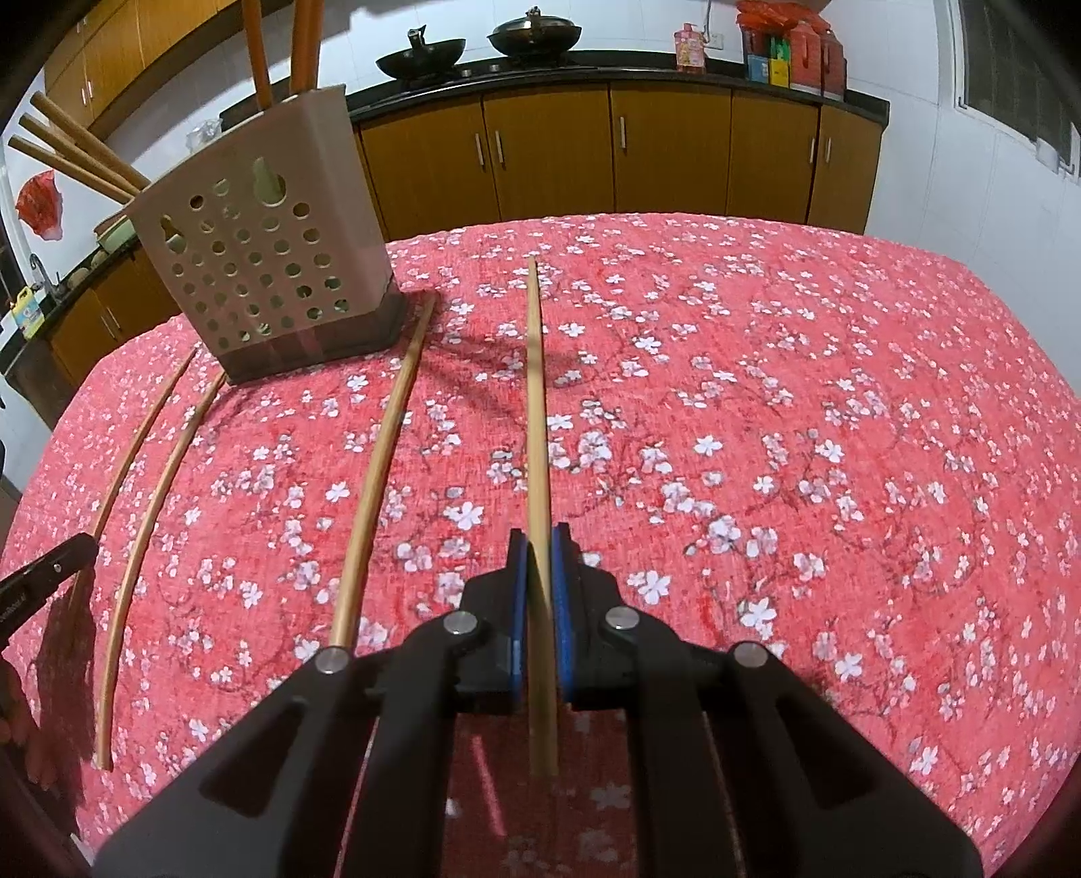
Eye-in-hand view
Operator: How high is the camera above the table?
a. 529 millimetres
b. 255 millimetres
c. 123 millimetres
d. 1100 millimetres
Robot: c
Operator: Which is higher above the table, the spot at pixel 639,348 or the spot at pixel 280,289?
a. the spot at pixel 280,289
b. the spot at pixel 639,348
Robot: a
